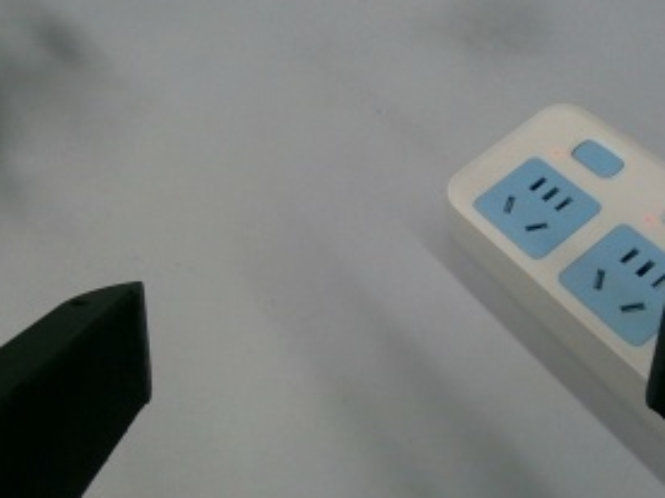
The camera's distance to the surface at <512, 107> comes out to 10.0 inches.
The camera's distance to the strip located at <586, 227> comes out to 7.3 inches.
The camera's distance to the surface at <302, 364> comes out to 8.4 inches.
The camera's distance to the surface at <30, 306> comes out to 10.0 inches.
